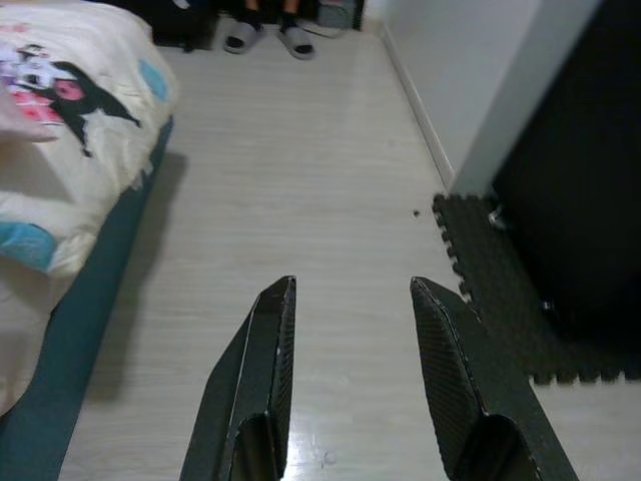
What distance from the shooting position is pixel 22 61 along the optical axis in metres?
0.642

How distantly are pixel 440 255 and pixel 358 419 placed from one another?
494 millimetres

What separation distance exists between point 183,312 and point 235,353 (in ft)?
2.855

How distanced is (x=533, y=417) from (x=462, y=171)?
1.197 metres

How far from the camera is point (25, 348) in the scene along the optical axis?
0.533 meters

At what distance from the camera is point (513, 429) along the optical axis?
0.065 m

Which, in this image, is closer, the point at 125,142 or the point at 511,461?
the point at 511,461

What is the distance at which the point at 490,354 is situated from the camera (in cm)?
7.8

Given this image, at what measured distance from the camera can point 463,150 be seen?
115.4cm

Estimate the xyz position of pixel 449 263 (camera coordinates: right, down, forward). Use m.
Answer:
(0.346, 0.075, 1.074)

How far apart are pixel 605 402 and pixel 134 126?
1.102 m

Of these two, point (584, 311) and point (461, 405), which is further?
point (584, 311)

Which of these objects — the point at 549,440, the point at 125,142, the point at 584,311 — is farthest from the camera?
the point at 584,311

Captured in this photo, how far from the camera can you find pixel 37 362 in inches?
22.00

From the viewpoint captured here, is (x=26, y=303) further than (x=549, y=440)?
Yes

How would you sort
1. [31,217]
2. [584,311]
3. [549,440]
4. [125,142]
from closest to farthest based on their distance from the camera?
[549,440], [31,217], [125,142], [584,311]

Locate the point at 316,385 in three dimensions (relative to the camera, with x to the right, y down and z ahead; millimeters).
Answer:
(-3, 304, 818)

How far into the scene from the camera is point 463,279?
101.9cm

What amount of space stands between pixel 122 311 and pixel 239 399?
35.90 inches

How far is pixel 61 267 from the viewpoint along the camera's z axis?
0.510 m

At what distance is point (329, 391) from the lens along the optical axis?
2.673 feet

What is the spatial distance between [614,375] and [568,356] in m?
0.101

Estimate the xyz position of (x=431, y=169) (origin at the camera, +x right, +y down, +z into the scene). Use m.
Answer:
(0.362, -0.209, 1.306)
